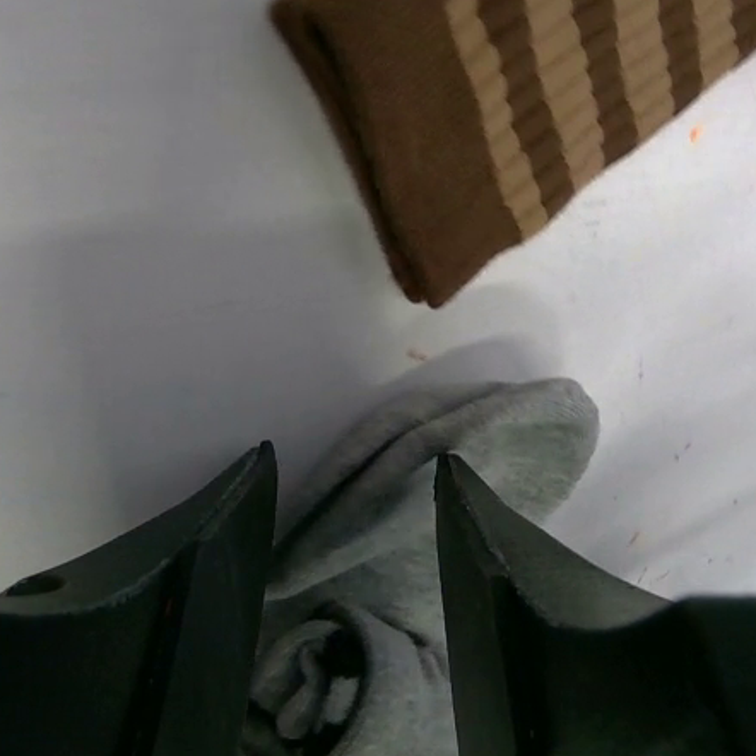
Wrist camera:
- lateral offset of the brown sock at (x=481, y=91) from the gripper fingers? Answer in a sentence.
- For the fingers to line up with the brown sock at (x=481, y=91), the hand should shift 2.5cm right.
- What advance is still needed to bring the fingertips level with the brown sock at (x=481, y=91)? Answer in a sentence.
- Measured along the approach axis, the fingertips are short of the brown sock at (x=481, y=91) by 5.2cm.
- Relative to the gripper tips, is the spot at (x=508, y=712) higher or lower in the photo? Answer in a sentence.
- In the photo, the spot at (x=508, y=712) appears lower than the gripper tips.
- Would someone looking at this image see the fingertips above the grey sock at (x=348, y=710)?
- Yes.
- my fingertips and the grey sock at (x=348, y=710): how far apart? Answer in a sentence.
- The gap between the jaw tips and the grey sock at (x=348, y=710) is about 5.6cm.
